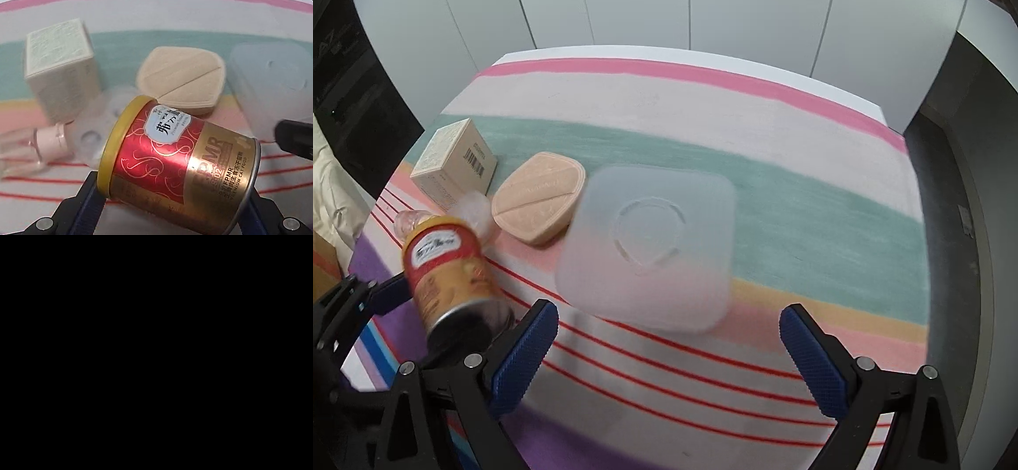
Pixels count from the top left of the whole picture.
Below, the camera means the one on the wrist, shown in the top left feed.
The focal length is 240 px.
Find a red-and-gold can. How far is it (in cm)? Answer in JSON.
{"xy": [181, 164], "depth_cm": 9.4}
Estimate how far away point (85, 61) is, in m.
0.13
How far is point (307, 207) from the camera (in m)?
0.13
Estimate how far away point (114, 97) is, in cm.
15.5
